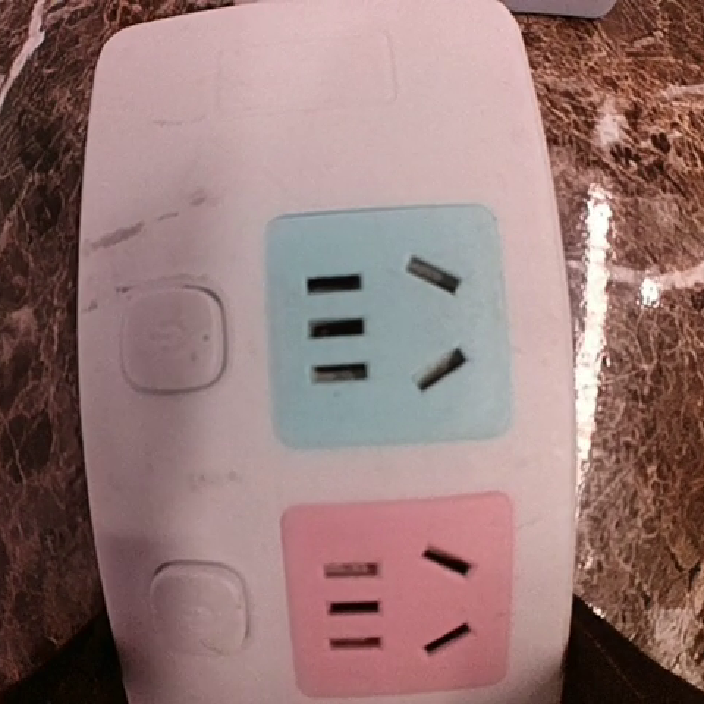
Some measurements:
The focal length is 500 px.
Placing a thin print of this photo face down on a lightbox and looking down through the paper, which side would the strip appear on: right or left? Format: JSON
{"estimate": "right"}
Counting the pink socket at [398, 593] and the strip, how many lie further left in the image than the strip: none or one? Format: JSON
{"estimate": "none"}
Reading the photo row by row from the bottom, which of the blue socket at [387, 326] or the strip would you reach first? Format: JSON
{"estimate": "the blue socket"}
